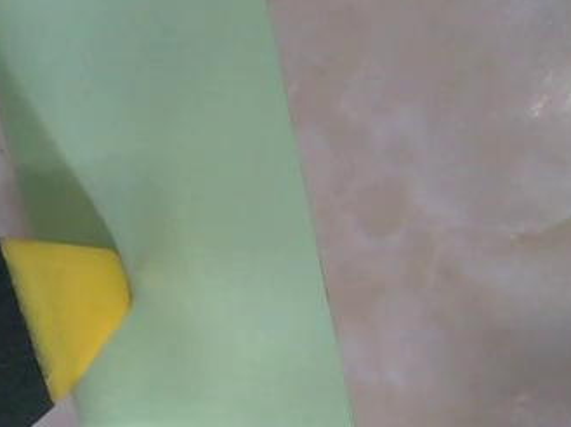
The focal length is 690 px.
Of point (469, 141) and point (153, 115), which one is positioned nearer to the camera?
point (469, 141)

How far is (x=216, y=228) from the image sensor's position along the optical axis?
0.153 metres

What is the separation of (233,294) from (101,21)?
2.92 inches

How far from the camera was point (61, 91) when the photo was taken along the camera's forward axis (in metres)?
0.192

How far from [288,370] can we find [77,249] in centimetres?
5.5

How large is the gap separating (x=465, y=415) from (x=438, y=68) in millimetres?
57

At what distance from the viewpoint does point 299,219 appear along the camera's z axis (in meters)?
0.134

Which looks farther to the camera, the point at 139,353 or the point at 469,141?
the point at 139,353

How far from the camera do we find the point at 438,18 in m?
0.104

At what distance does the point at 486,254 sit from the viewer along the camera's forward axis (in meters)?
0.105

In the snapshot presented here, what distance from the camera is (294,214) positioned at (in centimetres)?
13.5

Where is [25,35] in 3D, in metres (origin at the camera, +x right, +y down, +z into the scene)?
(-0.075, -0.051, 0.201)

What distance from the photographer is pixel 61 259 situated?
147 millimetres

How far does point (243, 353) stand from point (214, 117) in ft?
0.176

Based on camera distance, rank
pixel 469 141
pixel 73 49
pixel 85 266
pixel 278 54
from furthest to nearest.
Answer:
pixel 73 49 > pixel 85 266 > pixel 278 54 > pixel 469 141

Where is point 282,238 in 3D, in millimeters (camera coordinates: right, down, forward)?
(-1, 5, 138)

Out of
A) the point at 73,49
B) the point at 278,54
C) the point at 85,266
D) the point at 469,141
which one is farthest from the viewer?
the point at 73,49

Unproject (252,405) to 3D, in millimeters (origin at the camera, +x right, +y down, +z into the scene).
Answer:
(-8, 45, 157)

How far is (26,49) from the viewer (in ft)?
0.662

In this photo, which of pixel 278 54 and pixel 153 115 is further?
pixel 153 115

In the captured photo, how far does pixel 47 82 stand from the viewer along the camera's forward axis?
196mm

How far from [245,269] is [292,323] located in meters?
0.017

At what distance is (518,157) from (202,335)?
0.311 feet
